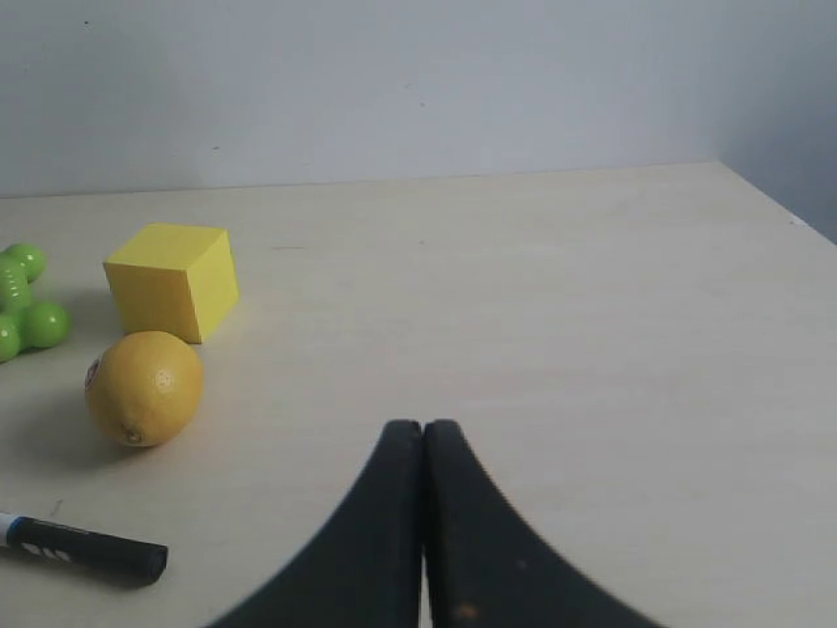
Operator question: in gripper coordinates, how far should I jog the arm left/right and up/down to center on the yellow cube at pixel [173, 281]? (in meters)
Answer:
left 0.156 meters, down 0.069 meters
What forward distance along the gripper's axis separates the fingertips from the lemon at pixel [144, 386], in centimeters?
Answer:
19.5 centimeters
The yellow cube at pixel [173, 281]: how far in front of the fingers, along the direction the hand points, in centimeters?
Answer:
29.6 centimeters
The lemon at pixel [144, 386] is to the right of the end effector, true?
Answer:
no
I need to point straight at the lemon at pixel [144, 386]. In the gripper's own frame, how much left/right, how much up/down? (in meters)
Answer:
left 0.139 meters, down 0.090 meters
